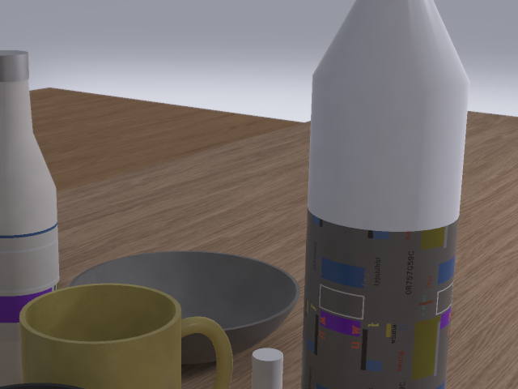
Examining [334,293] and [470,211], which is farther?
[470,211]

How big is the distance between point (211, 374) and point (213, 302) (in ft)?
0.37

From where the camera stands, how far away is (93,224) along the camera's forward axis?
3.415 ft

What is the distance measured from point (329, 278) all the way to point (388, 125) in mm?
96

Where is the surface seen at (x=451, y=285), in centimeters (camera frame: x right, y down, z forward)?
(11.1, 5.3, 54.6)

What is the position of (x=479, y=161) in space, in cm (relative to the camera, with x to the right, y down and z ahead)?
(32.5, -4.8, 139.1)

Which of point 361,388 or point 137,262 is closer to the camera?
point 361,388

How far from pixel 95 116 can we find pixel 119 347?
5.30m

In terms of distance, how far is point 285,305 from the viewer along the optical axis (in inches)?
29.05

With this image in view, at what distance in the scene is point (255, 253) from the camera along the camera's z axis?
95.9 centimetres

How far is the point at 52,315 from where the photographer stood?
560mm

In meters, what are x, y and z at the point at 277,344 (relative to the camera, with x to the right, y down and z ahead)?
(0.014, 0.117, 0.743)

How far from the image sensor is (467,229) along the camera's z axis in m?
1.05

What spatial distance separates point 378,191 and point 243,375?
0.24 metres

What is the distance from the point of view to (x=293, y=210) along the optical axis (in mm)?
1116

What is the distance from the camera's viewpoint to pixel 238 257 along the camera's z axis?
806mm

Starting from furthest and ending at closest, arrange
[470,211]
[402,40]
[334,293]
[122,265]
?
1. [470,211]
2. [122,265]
3. [334,293]
4. [402,40]

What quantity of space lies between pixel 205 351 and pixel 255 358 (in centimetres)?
5.1

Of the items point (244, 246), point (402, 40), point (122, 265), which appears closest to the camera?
point (402, 40)

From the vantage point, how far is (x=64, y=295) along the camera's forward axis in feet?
1.85

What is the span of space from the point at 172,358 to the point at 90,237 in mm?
497

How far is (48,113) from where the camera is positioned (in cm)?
575.8

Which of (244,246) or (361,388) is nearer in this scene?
(361,388)
